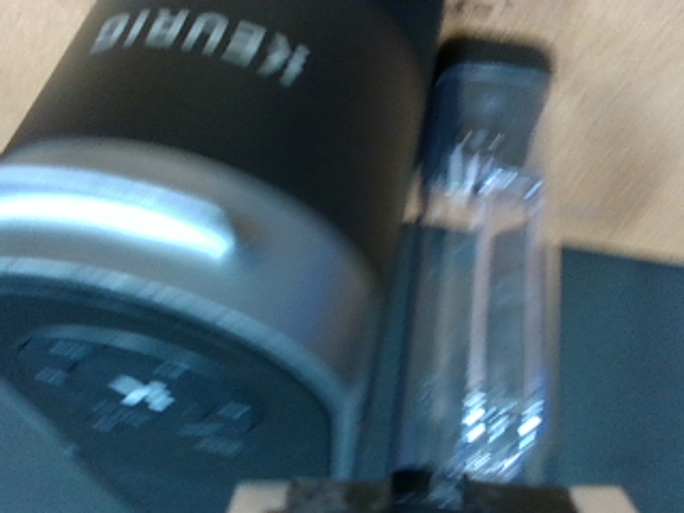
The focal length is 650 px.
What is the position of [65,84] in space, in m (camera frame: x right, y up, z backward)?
(-0.073, 0.043, -0.167)

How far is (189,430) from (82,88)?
0.11m

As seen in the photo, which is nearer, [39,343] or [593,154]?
[39,343]

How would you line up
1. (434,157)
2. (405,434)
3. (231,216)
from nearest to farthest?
(231,216), (405,434), (434,157)

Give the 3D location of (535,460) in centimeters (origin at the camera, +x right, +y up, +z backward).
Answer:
(7.7, -8.7, -27.8)

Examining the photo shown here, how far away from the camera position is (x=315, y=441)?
194 millimetres

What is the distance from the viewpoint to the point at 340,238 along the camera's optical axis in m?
0.17

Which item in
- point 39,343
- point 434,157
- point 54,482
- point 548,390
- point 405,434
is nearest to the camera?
point 39,343

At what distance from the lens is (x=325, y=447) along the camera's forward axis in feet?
0.65

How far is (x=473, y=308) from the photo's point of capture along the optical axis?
0.932ft

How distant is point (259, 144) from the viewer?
156 millimetres

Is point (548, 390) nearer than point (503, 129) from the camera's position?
Yes

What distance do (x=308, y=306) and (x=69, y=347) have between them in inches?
2.48

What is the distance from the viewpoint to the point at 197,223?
134mm

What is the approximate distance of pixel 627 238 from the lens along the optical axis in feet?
1.89

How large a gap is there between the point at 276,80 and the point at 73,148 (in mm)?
51

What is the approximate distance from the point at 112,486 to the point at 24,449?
23.2 cm

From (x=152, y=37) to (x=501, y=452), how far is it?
0.20 meters

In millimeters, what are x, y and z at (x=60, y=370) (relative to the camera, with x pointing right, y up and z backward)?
(-80, -32, -180)

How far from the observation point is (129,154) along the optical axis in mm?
146

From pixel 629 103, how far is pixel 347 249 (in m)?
0.36

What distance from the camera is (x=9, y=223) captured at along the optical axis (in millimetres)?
137

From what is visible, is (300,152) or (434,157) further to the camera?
(434,157)
